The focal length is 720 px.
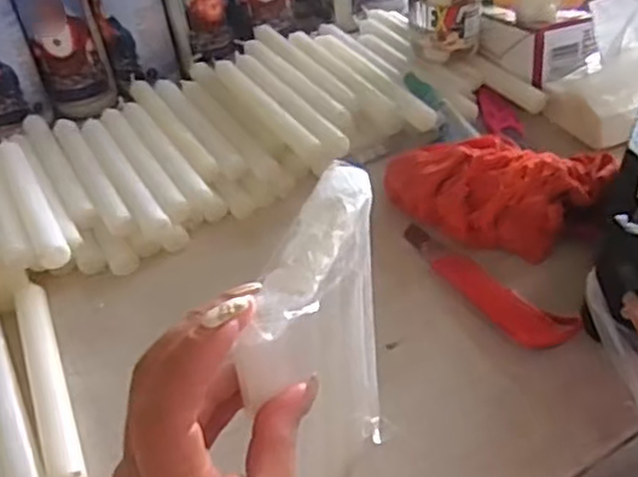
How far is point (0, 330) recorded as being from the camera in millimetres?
565

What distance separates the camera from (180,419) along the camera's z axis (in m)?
0.23

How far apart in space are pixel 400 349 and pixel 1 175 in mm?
386

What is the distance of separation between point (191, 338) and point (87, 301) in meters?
0.39

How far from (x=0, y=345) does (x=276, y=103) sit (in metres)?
0.33

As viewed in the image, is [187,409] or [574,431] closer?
[187,409]

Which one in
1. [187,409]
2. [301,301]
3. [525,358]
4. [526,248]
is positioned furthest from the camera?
[526,248]

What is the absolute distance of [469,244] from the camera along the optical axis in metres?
0.58

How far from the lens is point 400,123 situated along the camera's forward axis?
2.243ft

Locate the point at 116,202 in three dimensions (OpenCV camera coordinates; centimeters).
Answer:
(-17.4, -3.1, 63.5)

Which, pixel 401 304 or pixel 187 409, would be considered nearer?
pixel 187 409

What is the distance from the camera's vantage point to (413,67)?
73.1 cm

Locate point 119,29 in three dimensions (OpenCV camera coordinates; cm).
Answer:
(-21.9, -23.0, 81.1)

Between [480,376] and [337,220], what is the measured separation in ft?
0.79

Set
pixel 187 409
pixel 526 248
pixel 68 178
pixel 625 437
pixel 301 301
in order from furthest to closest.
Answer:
pixel 68 178
pixel 526 248
pixel 625 437
pixel 301 301
pixel 187 409

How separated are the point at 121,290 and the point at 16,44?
336mm

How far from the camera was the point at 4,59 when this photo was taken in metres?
0.76

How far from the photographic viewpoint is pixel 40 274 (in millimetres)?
609

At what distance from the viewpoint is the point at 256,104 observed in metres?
0.71

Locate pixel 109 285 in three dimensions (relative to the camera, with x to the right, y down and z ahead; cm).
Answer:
(-17.1, 3.9, 60.3)

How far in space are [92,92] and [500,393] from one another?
572mm

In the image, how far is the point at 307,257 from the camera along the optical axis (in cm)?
30.1

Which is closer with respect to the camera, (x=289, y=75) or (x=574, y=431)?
(x=574, y=431)
